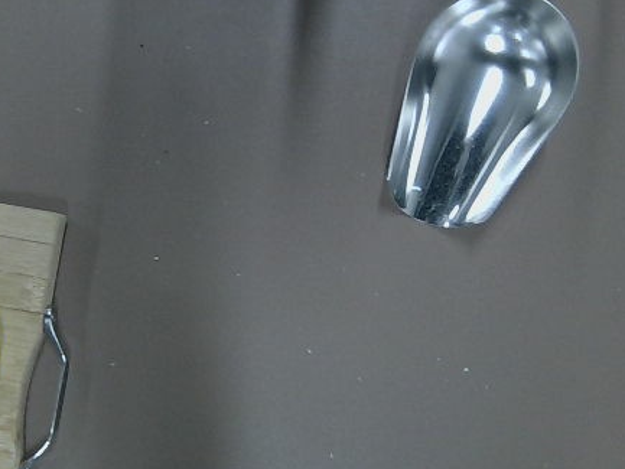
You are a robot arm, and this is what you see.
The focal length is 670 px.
[request] Could you estimate how far point (569, 378) is from the camera? Report lengths in inches. Number only.
[reply] 17.7
[request] Point (569, 378) is how far from point (168, 274)? Report lengths in inches. Number only.
[reply] 10.7
[request] In this photo, does point (253, 95) lie less than 10 inches from the point the shot was taken from?
[reply] no
